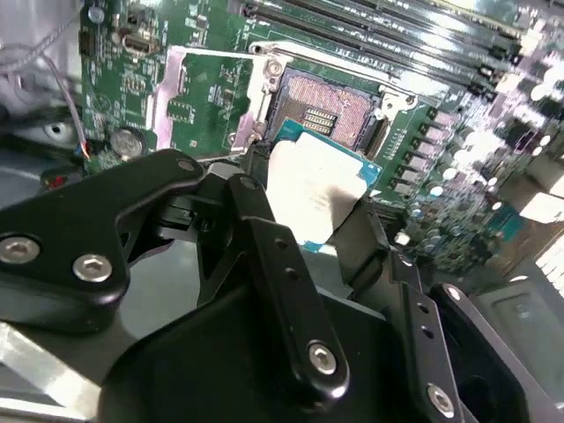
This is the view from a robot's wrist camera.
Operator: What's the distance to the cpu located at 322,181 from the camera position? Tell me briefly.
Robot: Somewhere near 14.6 cm.
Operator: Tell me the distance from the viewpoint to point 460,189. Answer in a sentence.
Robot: Point 460,189 sits about 24.2 cm away.
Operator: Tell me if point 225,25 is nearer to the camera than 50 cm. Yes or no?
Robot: Yes.
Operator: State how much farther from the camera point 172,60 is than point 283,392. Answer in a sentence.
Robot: Point 172,60 is 9.2 cm farther back.
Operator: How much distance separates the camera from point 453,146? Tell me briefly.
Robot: 22.1 cm or so.
